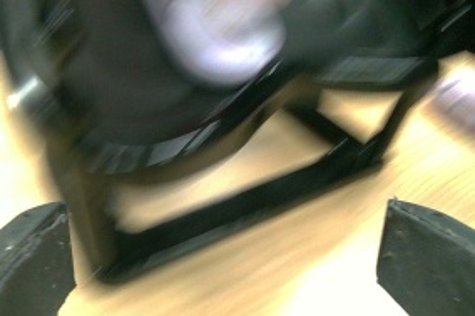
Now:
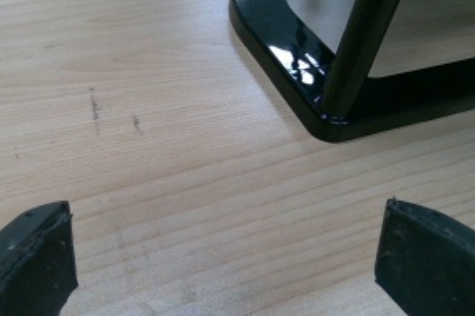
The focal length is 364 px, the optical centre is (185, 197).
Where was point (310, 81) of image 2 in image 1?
hidden
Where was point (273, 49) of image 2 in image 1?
hidden
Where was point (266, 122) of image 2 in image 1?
hidden
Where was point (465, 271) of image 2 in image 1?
on the gripper
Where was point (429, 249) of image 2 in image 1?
on the gripper
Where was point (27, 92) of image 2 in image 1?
out of view
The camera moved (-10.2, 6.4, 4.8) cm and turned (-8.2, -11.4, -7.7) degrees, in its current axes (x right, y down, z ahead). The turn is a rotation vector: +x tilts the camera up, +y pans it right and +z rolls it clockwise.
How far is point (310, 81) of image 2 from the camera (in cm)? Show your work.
Match in image 1: hidden, so can't triangulate
Estimated depth ≈ 19.7 cm
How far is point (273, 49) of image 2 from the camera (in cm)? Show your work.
Match in image 1: hidden, so can't triangulate
Estimated depth ≈ 21.7 cm
